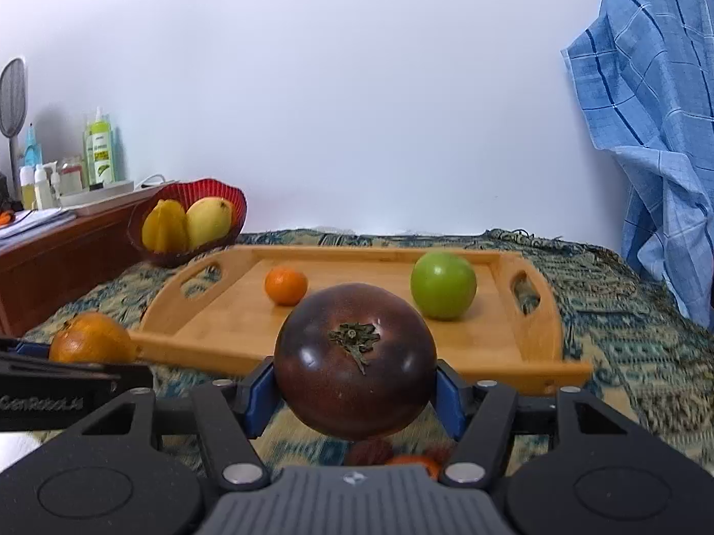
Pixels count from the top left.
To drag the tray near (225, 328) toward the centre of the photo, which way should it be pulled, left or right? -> right
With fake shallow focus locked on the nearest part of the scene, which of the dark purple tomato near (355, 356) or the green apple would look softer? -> the green apple
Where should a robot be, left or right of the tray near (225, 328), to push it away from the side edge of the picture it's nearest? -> left
